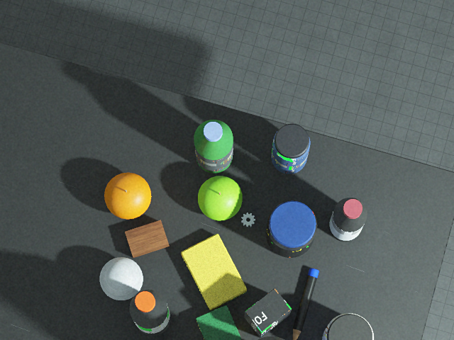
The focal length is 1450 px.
* **line length the bottle at <213, 146> to the sponge at <213, 272>:** 0.22 m
* **distance between the point at <142, 112> and the jar at <291, 229>:** 0.35 m
* **depth of the jar at <291, 229>:** 2.36 m
